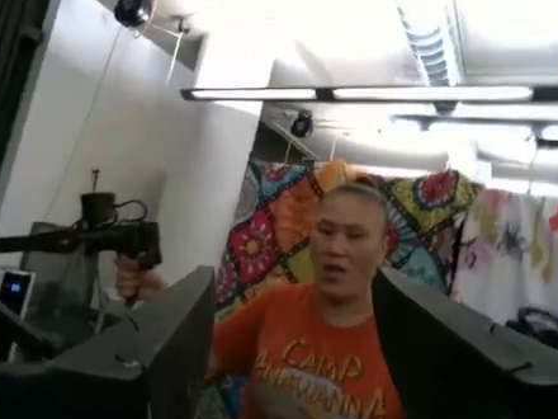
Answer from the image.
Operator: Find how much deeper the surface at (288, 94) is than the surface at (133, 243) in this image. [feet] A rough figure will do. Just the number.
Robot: 4
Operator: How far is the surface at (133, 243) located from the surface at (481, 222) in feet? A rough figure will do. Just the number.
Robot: 3
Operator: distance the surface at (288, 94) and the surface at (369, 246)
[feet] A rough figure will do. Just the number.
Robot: 5
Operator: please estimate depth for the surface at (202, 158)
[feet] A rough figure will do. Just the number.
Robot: 10
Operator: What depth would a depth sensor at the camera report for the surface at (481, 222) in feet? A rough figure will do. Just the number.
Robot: 4
